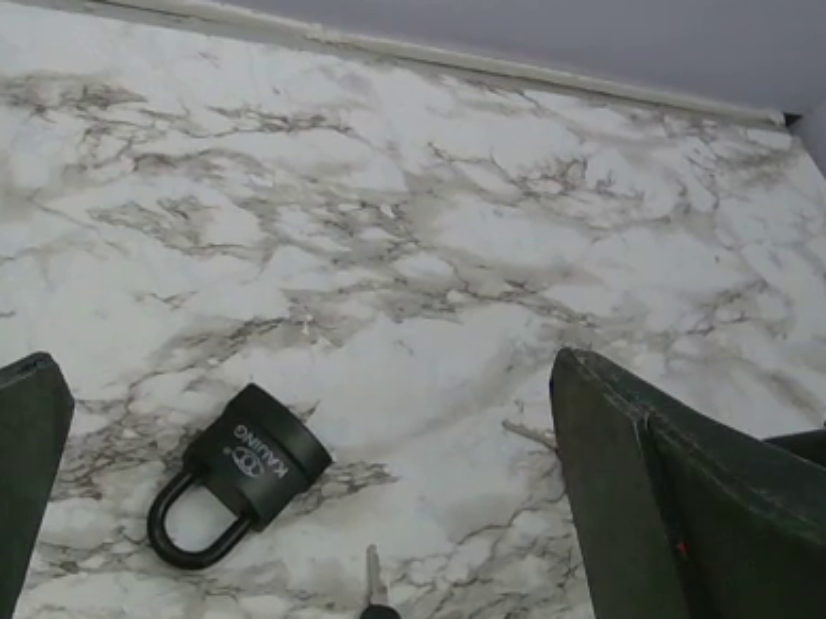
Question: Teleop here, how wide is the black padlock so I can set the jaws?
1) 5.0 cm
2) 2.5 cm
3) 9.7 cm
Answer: 1

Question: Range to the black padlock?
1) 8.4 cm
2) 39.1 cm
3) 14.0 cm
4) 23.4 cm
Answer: 2

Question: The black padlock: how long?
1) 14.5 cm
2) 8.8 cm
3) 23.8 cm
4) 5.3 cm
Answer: 2

